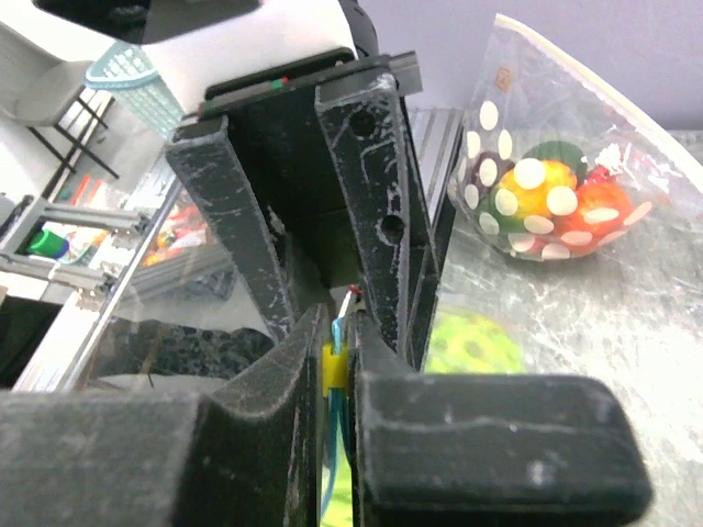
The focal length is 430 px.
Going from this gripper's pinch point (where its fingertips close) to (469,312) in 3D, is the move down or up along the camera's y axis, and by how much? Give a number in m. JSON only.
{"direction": "down", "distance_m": 0.045}

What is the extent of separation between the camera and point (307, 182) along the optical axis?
6.06 inches

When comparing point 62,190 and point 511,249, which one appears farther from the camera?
point 62,190

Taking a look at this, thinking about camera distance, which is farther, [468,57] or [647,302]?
[468,57]

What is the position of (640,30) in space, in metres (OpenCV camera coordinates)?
(0.321, -0.263, 0.488)

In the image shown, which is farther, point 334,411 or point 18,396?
point 334,411

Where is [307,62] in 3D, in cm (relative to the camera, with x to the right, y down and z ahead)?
(-1.6, -6.0, 12.9)

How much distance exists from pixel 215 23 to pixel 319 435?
11.6cm

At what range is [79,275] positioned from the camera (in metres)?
0.733

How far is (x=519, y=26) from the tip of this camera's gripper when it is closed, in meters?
0.327

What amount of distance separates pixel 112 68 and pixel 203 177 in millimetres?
888

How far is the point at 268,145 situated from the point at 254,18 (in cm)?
3.7

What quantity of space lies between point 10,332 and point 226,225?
3.814 ft

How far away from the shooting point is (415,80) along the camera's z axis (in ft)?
0.428

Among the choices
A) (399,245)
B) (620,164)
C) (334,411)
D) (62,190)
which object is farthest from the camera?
(62,190)

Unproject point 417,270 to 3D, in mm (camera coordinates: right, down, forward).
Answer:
(25, 4, 188)

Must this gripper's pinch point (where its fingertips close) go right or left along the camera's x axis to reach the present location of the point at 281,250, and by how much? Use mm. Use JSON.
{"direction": "left", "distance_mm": 26}

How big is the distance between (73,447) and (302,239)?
14.7 centimetres

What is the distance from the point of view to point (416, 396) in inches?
1.30

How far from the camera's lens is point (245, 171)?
5.15 inches

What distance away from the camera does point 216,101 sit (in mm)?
134

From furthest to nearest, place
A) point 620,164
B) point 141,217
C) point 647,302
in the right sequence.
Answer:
point 141,217 → point 647,302 → point 620,164

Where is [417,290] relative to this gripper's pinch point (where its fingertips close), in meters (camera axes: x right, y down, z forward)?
(0.028, -0.004, 0.038)

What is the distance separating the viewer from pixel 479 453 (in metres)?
0.030

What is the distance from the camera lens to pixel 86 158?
8.492 ft

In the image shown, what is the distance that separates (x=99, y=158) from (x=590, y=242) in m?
2.820

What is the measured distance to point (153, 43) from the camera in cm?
12.5
